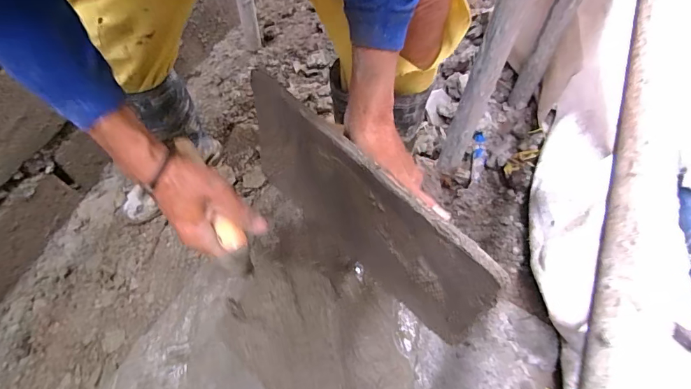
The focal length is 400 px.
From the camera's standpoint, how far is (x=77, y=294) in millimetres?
937

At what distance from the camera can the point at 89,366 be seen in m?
0.830

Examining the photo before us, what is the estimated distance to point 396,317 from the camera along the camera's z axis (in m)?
0.709

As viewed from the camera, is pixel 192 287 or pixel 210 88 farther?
pixel 210 88

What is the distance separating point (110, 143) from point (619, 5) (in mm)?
931

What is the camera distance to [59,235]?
40.42 inches

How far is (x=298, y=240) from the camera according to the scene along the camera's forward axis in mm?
762

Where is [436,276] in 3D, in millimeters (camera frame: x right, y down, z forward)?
(79, 71, 354)

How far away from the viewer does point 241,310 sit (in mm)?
417

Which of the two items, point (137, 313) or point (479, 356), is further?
point (137, 313)

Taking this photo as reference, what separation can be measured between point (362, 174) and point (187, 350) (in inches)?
20.14

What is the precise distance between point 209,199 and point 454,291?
0.847ft

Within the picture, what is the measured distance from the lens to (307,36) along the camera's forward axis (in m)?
1.343

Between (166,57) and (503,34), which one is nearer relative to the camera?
(503,34)

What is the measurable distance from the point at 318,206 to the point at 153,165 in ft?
0.575

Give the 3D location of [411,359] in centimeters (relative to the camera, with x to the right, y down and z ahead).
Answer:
(11.0, 27.6, 67.4)

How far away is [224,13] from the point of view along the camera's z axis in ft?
4.384

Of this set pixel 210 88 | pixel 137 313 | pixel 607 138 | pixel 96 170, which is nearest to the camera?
pixel 607 138

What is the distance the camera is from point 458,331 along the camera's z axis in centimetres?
36.5

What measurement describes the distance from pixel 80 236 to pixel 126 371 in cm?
51.9

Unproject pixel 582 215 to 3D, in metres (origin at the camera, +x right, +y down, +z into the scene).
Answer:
(0.381, 0.033, 0.651)

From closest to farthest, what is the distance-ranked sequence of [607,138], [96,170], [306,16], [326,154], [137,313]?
[326,154] → [607,138] → [137,313] → [96,170] → [306,16]

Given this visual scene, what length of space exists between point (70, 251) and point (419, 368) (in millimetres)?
892
